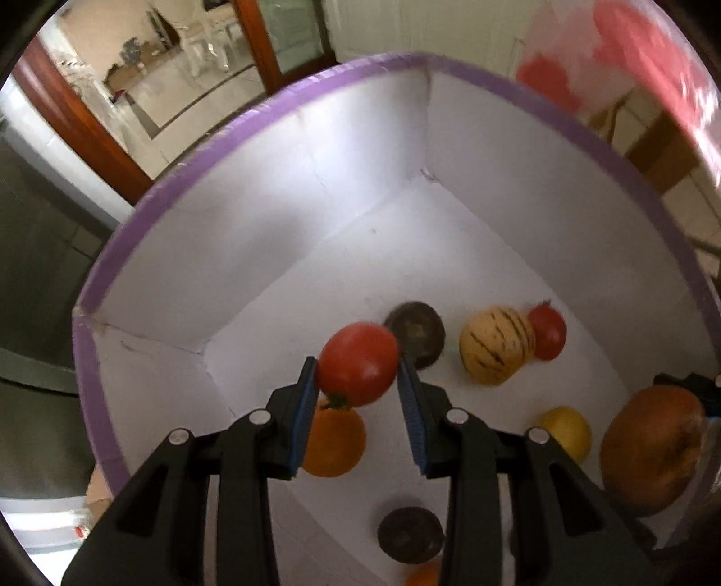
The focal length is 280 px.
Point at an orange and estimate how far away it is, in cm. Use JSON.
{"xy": [336, 440], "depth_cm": 12.9}
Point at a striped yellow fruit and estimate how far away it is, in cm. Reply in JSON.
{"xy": [496, 342], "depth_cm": 13.1}
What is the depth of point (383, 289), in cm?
18.6
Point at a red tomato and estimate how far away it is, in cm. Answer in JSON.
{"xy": [359, 361], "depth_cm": 9.9}
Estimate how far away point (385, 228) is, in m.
0.200
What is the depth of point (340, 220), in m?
0.196
